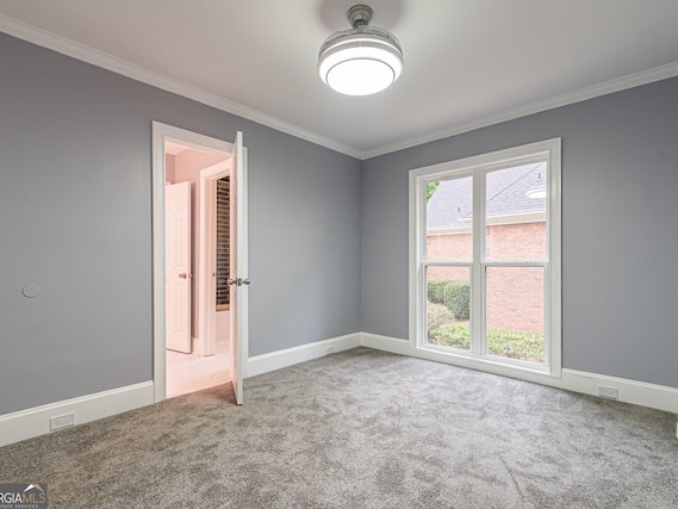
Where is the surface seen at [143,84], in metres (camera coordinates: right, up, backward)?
(-1.51, 1.32, -2.80)

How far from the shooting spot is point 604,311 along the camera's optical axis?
2808 mm

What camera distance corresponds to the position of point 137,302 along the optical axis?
2.76 meters

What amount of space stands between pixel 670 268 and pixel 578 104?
4.96ft

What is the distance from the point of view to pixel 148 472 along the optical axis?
6.26 feet

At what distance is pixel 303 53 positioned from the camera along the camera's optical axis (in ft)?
8.12

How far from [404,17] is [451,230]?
2.32 metres

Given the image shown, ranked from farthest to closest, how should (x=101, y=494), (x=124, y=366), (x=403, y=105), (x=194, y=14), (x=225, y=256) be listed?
(x=225, y=256) > (x=403, y=105) > (x=124, y=366) > (x=194, y=14) > (x=101, y=494)

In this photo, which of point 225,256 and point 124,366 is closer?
point 124,366

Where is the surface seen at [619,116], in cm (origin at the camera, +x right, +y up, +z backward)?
(226, 111, -275)

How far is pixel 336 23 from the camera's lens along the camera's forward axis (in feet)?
7.08

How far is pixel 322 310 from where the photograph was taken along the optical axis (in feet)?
13.7

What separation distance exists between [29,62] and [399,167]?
3.36m

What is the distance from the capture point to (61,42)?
2.40 m

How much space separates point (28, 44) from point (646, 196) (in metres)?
4.43

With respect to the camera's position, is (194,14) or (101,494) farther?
(194,14)

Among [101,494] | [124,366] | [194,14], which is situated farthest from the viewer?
[124,366]

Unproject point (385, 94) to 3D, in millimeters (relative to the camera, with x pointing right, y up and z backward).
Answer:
(409, 1387, -3053)

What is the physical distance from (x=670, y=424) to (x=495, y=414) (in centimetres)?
112

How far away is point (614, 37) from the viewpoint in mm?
2207

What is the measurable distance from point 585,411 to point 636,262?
1210mm

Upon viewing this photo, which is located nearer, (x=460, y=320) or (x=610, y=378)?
(x=610, y=378)

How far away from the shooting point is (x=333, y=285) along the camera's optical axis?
433cm
